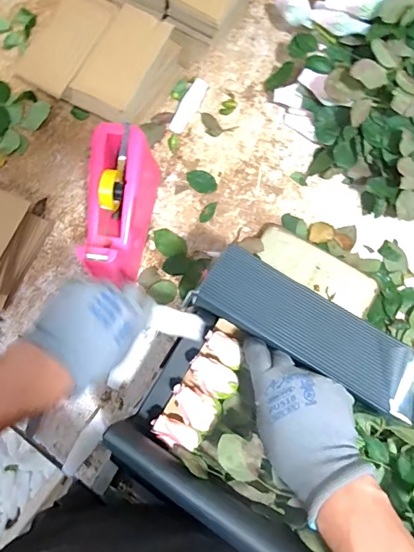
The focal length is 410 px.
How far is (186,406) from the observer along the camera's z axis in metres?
0.43

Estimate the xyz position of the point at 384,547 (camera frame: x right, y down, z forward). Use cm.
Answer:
(12.8, 19.6, 30.0)

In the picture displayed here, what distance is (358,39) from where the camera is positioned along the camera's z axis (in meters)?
0.55

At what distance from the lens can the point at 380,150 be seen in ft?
1.89

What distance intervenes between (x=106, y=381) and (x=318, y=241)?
35.0 cm

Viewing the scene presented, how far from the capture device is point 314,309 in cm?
42.5

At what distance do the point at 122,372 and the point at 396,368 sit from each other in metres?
0.34

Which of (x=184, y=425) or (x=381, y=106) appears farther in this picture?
(x=381, y=106)

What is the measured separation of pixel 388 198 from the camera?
1.817 ft

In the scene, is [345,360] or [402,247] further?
[402,247]

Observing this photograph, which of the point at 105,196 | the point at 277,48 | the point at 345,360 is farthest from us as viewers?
the point at 277,48

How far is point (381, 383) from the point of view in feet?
1.28

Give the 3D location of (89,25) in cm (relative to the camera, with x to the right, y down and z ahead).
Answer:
(-16.3, -34.8, 56.4)

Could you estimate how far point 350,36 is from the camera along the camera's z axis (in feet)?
1.82

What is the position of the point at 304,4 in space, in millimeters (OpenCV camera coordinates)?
(140, -393, 593)

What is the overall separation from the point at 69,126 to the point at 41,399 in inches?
17.47

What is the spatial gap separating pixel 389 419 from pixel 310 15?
0.54 metres

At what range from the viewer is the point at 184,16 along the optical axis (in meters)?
0.60

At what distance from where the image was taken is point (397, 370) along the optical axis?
388 millimetres

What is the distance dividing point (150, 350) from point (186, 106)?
14.63 inches

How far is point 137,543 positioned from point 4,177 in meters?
0.52

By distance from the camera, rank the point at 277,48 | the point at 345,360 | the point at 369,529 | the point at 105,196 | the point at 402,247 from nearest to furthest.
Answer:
1. the point at 369,529
2. the point at 345,360
3. the point at 105,196
4. the point at 402,247
5. the point at 277,48

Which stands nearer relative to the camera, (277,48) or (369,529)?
(369,529)
